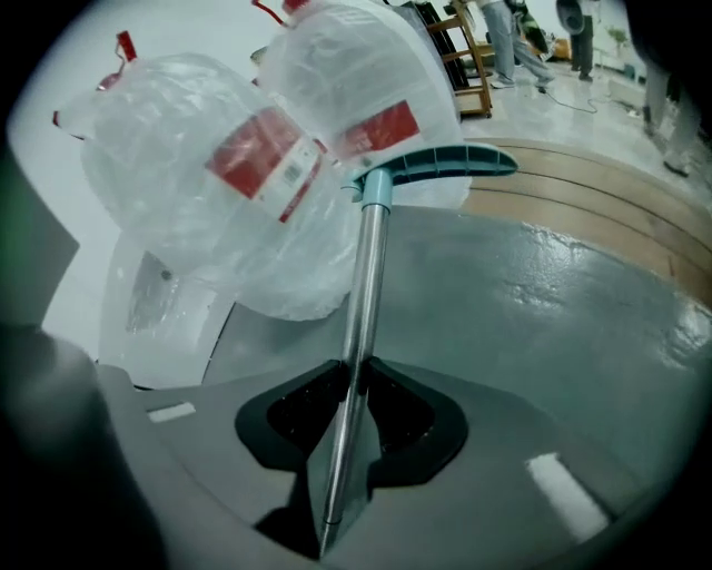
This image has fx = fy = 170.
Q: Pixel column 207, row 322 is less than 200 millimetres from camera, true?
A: Nope
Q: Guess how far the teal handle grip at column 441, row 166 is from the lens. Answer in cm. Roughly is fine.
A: 10 centimetres
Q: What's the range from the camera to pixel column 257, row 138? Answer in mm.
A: 119 millimetres
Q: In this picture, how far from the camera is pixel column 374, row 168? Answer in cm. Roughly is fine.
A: 11 centimetres
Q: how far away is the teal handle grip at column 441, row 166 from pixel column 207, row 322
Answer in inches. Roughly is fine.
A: 33 inches
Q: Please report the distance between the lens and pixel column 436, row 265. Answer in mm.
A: 206 millimetres
